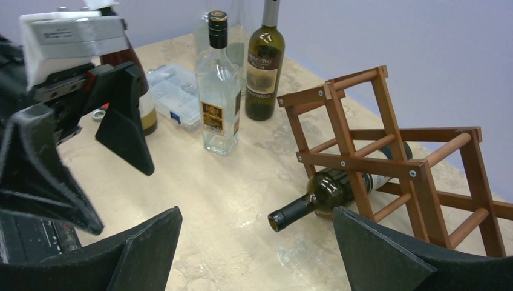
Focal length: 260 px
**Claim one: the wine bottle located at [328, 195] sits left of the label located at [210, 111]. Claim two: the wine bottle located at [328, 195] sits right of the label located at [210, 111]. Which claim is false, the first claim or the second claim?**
the first claim

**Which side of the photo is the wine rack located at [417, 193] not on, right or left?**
left

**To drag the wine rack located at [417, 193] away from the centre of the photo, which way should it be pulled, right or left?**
right

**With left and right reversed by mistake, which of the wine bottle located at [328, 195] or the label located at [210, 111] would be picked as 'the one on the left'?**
the wine bottle

